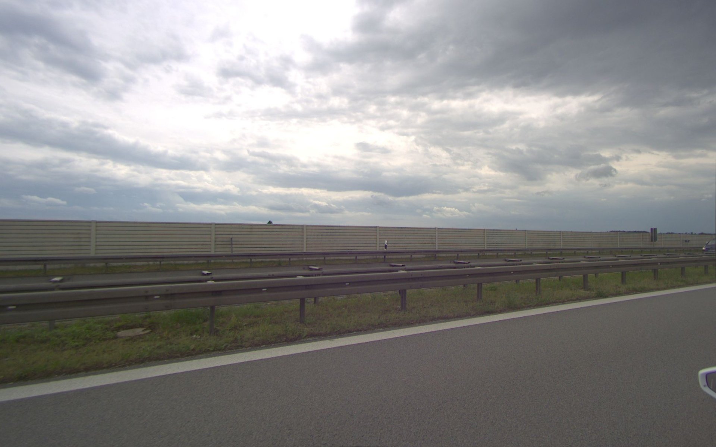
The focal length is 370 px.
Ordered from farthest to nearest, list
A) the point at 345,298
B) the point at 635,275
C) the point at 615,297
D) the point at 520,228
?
the point at 520,228 → the point at 635,275 → the point at 615,297 → the point at 345,298

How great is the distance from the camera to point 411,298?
741cm

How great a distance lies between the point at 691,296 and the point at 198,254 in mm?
17277

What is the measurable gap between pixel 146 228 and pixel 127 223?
790mm

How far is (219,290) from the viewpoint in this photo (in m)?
4.90

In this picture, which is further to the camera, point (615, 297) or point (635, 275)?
point (635, 275)

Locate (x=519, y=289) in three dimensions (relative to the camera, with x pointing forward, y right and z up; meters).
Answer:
(8.84, 3.82, -1.48)

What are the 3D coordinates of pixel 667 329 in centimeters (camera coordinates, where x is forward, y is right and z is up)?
(554, 463, -150)

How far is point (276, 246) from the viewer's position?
67.2ft

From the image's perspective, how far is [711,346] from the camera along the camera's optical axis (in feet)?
15.7

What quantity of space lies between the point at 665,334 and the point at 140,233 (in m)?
19.1

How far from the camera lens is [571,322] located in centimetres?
589

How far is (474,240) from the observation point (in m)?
28.3

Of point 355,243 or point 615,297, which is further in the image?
point 355,243

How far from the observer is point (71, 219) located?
634 inches

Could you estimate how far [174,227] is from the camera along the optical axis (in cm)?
1800

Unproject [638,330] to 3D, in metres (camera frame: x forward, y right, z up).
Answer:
(5.48, 4.14, -1.49)

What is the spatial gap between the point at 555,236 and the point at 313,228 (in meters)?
24.0

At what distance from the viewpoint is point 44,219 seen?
15.6 meters

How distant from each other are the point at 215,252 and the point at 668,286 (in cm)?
1682

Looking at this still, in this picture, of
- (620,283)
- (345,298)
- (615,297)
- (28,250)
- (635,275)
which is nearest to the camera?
(345,298)

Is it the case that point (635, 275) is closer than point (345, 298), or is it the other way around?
point (345, 298)

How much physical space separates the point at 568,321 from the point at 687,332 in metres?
1.56
